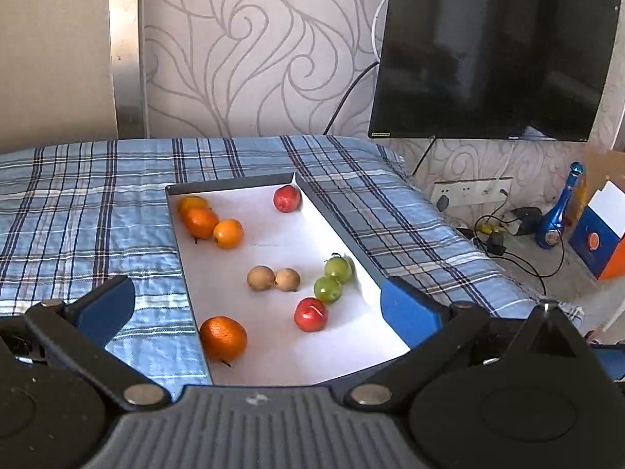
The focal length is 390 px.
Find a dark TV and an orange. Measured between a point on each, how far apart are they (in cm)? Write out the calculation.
Dark TV: at (498, 42), depth ≈ 70.8 cm
Orange: at (223, 337), depth ≈ 27.7 cm
Difference across the image ≈ 73.0 cm
Depth difference = 70.8 - 27.7 = 43.1 cm
Total distance = sqrt(difference across the image^2 + depth difference^2) = sqrt(73.0^2 + 43.1^2) = 84.8 cm
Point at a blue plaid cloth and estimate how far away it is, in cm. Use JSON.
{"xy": [43, 223], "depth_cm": 44.5}
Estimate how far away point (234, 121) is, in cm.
79.1
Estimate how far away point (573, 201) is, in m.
1.027
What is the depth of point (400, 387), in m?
0.061
